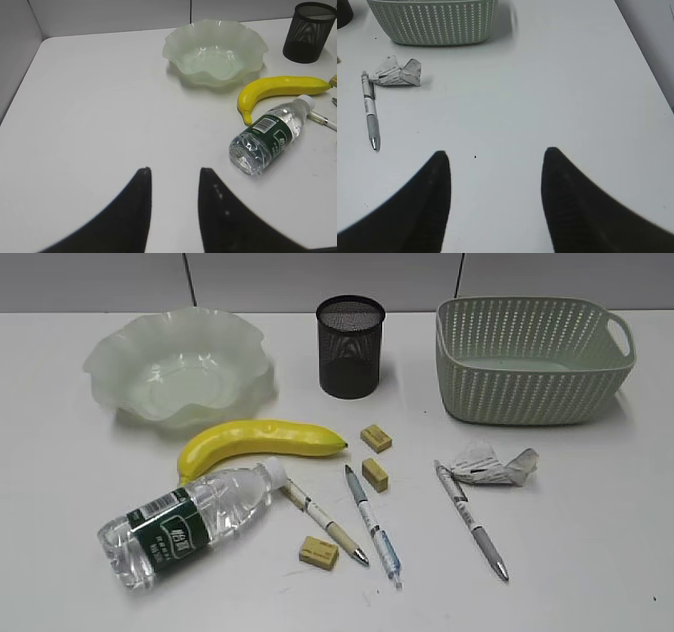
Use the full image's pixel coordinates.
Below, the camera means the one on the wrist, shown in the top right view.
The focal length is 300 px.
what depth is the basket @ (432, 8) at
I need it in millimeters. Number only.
420
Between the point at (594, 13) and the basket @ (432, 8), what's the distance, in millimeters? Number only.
306
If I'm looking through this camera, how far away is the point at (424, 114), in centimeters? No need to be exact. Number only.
41
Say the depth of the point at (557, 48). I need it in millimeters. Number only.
496
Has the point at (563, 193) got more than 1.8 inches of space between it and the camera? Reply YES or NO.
YES
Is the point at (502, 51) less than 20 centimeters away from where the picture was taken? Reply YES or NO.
NO
